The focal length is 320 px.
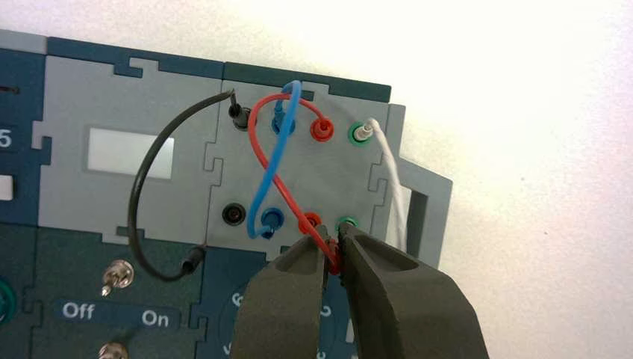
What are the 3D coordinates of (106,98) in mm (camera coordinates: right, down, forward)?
(-119, -48, 182)

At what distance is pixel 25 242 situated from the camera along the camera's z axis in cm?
18.8

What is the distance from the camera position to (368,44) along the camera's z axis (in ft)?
0.888

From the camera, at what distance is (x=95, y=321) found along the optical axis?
195 millimetres

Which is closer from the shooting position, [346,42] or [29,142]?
[29,142]

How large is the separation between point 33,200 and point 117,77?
8.8 centimetres

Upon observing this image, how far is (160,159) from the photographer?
18.8 cm

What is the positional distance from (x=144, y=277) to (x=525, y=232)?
318 mm

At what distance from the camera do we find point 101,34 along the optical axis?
26.0cm

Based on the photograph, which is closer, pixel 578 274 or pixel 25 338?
pixel 25 338

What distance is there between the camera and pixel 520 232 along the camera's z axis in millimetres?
294

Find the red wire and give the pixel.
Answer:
(289,198)

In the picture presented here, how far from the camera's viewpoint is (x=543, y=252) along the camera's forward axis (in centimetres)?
29.7

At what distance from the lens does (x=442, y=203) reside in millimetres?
197

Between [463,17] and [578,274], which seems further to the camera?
[578,274]

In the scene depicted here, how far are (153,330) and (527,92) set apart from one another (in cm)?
34.9

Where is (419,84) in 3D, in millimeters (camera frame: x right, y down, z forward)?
(94, -84, 276)

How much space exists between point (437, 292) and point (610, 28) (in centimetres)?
34.9

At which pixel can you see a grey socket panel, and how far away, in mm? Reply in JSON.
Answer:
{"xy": [298, 172], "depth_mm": 192}
